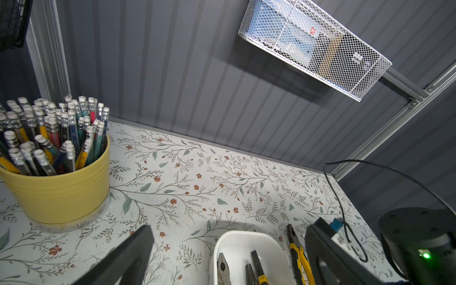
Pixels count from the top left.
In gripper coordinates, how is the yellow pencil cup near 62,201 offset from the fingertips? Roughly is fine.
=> 9 in to the left, then 3 in down, then 4 in forward
